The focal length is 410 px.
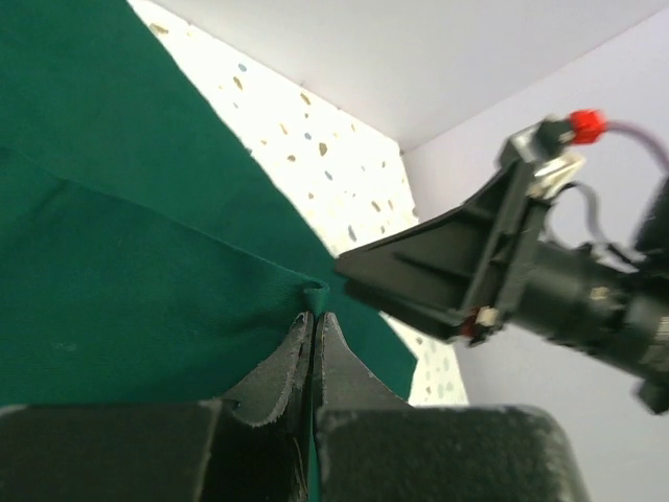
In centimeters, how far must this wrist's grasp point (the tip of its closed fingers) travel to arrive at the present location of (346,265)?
9.0

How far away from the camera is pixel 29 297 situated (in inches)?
8.31

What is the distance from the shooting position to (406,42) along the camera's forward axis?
0.460m

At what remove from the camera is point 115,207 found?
10.11 inches

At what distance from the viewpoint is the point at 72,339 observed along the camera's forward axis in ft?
0.707

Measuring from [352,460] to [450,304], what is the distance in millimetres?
194

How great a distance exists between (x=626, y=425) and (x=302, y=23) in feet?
1.907

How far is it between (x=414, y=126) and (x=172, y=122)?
1.336 feet

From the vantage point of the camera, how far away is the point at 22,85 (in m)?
0.242

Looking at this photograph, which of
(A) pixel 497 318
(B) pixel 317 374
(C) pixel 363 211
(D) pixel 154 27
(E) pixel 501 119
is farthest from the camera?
(E) pixel 501 119

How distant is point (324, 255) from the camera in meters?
0.416

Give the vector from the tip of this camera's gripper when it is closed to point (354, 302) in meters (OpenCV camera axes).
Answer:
(0.022, 0.026, 0.278)

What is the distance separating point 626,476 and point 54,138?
649 mm

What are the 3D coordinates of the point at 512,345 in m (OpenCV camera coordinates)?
(0.238, 0.126, 0.562)

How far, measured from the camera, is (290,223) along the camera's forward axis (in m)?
0.391

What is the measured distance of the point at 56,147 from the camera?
245 millimetres

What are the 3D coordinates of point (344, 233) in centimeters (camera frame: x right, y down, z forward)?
(0.3, -2.3, 46.2)

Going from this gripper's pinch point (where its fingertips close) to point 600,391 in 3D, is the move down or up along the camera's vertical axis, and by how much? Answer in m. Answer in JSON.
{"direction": "down", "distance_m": 0.145}

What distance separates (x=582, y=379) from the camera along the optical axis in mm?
509

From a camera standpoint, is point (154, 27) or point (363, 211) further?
point (363, 211)

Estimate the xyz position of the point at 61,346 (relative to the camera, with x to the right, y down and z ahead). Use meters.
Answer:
(-0.147, 0.048, 0.211)

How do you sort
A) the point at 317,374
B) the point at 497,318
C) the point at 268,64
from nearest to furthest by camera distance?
the point at 317,374, the point at 497,318, the point at 268,64

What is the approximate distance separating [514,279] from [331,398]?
0.552ft

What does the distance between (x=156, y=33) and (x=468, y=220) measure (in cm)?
30.6

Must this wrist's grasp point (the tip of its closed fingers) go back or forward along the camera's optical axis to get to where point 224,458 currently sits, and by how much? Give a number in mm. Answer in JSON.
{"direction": "back", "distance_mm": 112}

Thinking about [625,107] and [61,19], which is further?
[625,107]

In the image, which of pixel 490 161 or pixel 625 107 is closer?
pixel 625 107
